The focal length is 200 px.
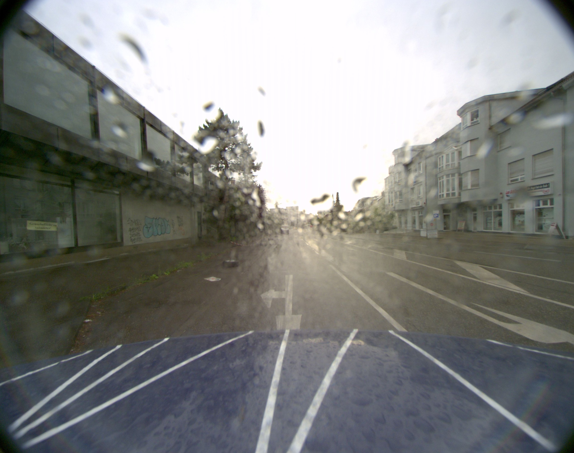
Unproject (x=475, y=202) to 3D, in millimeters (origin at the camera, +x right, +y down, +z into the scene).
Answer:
(18268, -2566, 19622)

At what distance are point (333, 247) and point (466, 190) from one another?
15011mm

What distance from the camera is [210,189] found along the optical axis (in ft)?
69.2

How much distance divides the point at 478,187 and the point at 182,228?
2577cm

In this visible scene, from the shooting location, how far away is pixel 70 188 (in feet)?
25.1

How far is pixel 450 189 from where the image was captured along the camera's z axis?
2091cm

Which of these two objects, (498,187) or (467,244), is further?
(498,187)

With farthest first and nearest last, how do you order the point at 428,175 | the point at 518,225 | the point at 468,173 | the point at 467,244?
the point at 428,175, the point at 468,173, the point at 518,225, the point at 467,244

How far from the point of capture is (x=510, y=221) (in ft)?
54.6

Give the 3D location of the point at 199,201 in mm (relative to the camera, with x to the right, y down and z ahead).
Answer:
(-7217, -2260, 16478)

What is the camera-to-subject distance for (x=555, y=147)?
13055mm

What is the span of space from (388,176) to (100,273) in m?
35.4

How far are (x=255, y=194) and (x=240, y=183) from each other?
224 inches

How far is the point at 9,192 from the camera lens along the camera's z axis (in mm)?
6009

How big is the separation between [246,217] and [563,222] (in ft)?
79.9

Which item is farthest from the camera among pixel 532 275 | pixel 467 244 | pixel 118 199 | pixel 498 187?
pixel 498 187

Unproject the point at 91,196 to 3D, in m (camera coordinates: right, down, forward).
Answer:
(-10.00, -1.65, 10.24)

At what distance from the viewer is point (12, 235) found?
724cm

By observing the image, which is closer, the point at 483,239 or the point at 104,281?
the point at 104,281

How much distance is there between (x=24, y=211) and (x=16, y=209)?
25 cm

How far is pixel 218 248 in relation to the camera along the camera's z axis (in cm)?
1520

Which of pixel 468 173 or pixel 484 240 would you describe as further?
pixel 468 173

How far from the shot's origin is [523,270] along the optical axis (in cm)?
643
